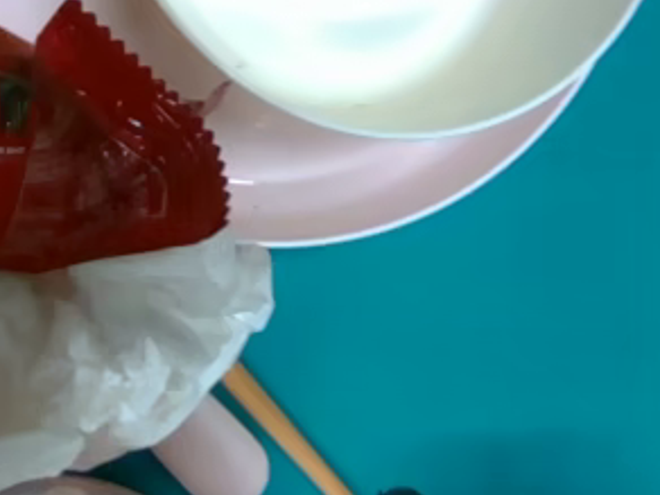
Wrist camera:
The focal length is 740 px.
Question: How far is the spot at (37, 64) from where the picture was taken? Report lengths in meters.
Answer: Around 0.119 meters.

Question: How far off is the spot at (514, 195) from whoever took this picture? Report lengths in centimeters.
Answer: Around 21.8 centimeters.

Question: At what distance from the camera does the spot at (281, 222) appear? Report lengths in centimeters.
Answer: Roughly 17.8 centimeters.

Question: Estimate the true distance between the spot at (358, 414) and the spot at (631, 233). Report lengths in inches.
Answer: Somewhere around 3.7 inches.

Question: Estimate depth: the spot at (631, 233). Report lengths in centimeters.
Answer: It's about 23.1 centimeters away.

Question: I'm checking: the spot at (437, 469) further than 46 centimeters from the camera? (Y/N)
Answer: N

